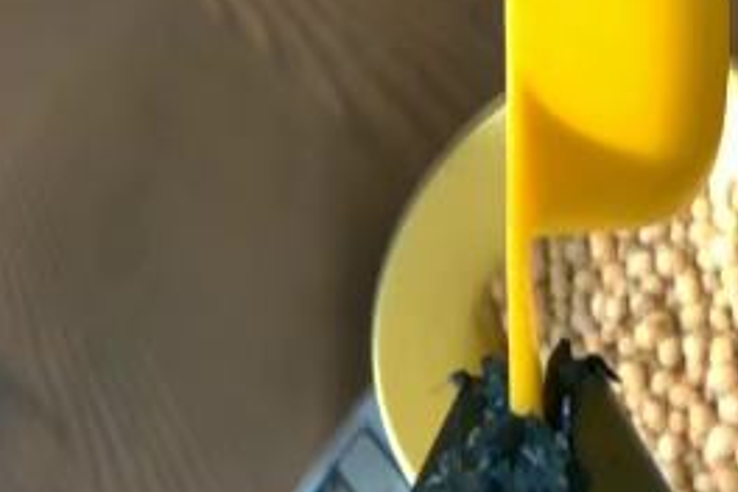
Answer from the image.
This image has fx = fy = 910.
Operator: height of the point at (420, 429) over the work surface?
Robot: about 8 centimetres
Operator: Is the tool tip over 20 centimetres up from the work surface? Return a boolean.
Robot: false
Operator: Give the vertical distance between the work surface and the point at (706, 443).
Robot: about 5 centimetres
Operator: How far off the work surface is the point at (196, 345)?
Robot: about 0 centimetres
